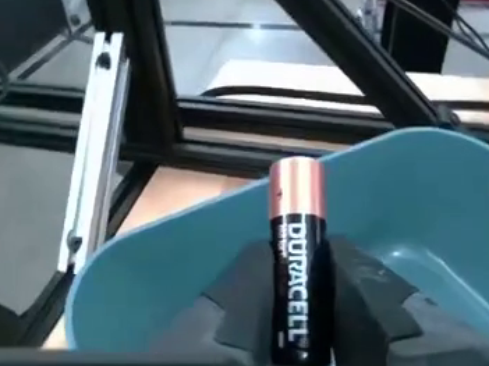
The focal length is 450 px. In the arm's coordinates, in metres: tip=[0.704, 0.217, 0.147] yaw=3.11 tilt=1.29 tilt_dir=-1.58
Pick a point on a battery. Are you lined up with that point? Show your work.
Battery: at (296, 270)
Where the gripper would land if lowered vertically: (288, 258)
Gap right in the picture ≈ 0.000 m
Gap up in the picture ≈ -0.014 m
Picture right, in the arm's axes = (cos(yaw), sin(yaw)) = (cos(3.11), sin(3.11)) = (-1.000, 0.032)
Picture up, in the arm's axes = (-sin(yaw), cos(yaw)) = (-0.032, -1.000)
Move = gap right × picture right + gap up × picture up = 0.000 × (-1.000, 0.032) + (-0.014) × (-0.032, -1.000) = (0.000, 0.014) m
Goal = tip + move = (0.704, 0.217) + (0.000, 0.014) = (0.704, 0.231) m
Distance to move = √(0.000² + 0.014²) = 0.014 m
Lined up (within 0.02 m)? 0.014 < 0.02, so yes
